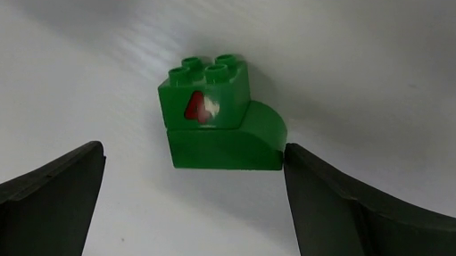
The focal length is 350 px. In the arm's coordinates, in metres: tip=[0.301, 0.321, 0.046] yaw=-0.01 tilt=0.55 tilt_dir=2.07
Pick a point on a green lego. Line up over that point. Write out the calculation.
Green lego: at (219, 129)
Where the gripper would land: (192, 150)
Offset right in the picture ≈ 0.012 m
Offset up in the picture ≈ 0.012 m
Picture right, in the arm's axes = (cos(yaw), sin(yaw)) = (cos(-0.01), sin(-0.01)) = (1.000, -0.010)
Picture up, in the arm's axes = (-sin(yaw), cos(yaw)) = (0.010, 1.000)
Move = offset right * picture right + offset up * picture up = 0.012 * (1.000, -0.010) + 0.012 * (0.010, 1.000) = (0.012, 0.012) m
Target = tip + move = (0.301, 0.321) + (0.012, 0.012) = (0.313, 0.333) m
Length of the move = sqrt(0.012^2 + 0.012^2) = 0.017 m
Lined up already (within 0.02 m)? 0.017 < 0.02, so yes
